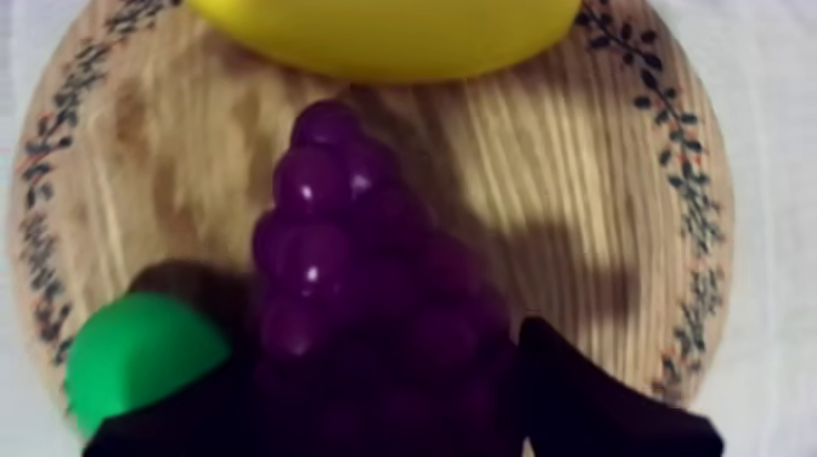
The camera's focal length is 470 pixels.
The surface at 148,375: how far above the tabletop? Its height is 0.052 m.
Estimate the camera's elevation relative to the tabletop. It's 0.160 m up.
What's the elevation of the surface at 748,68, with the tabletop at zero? Its height is 0.000 m.
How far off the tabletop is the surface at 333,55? It's 0.027 m up.
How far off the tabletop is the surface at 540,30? Its height is 0.028 m.
